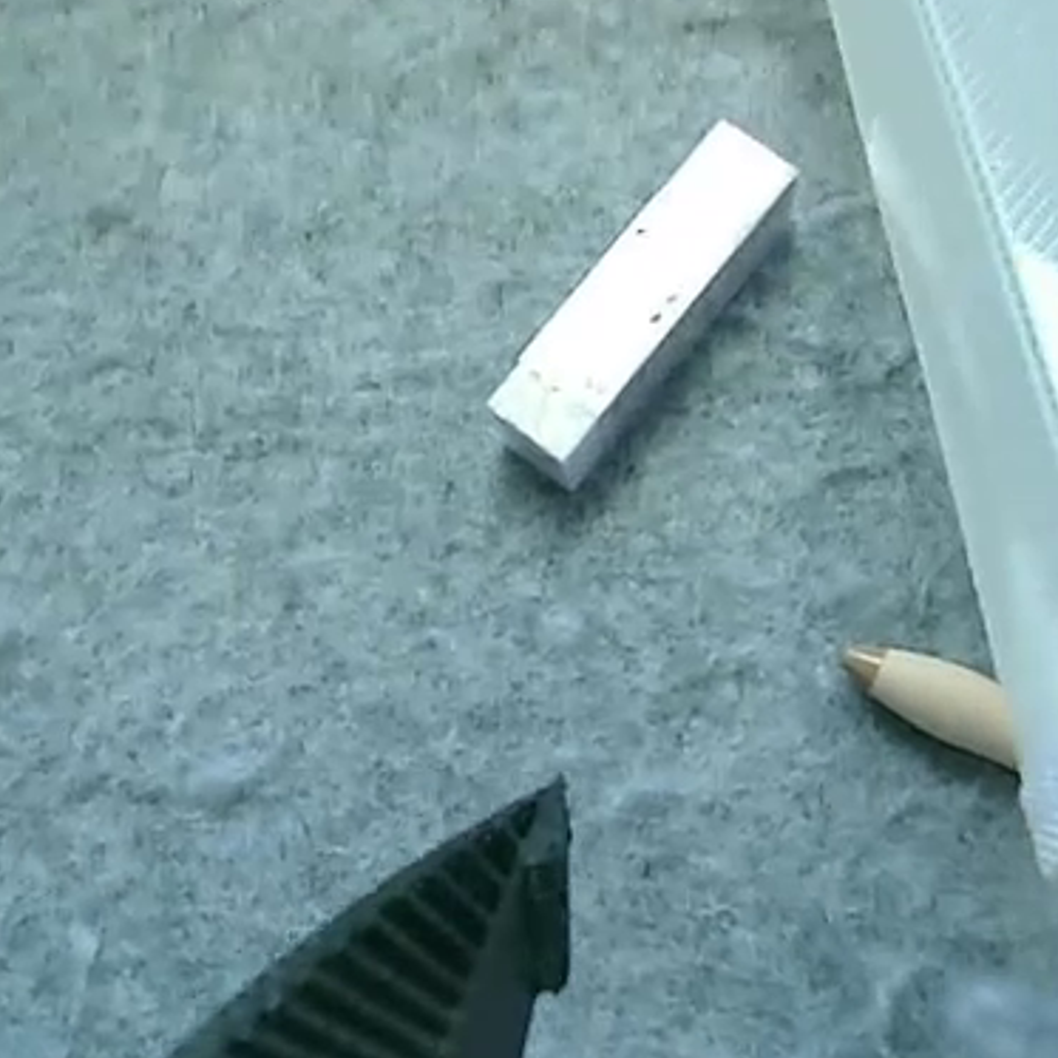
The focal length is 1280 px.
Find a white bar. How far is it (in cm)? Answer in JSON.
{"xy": [639, 310], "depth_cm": 19.4}
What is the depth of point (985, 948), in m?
0.183
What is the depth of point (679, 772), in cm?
19.3
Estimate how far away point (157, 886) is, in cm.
19.5
